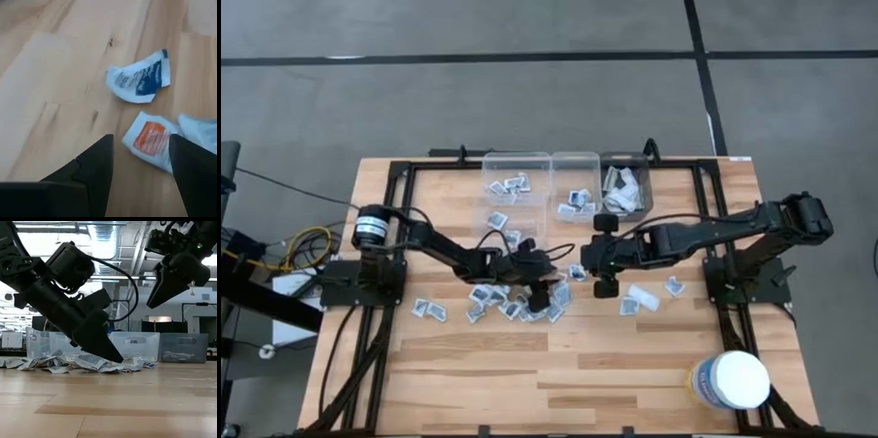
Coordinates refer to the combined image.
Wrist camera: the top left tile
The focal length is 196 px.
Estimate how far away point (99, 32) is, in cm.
17.5
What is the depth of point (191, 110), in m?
0.132
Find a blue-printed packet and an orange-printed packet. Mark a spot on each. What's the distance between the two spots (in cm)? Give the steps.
Blue-printed packet: at (139, 76), depth ≈ 14.3 cm
Orange-printed packet: at (149, 138), depth ≈ 12.1 cm
Gap in the image plane ≈ 4.2 cm
Depth gap = 14.3 − 12.1 = 2.2 cm
Total distance = √(gap in the image plane² + depth gap²) = √(4.2² + 2.2²) = 4.7 cm
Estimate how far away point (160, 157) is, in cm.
11.3
